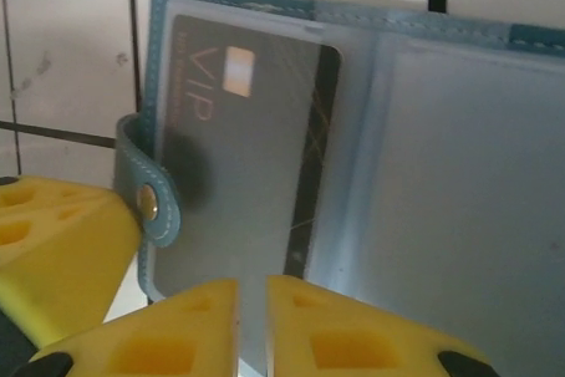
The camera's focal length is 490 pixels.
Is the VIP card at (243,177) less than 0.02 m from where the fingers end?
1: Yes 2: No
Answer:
2
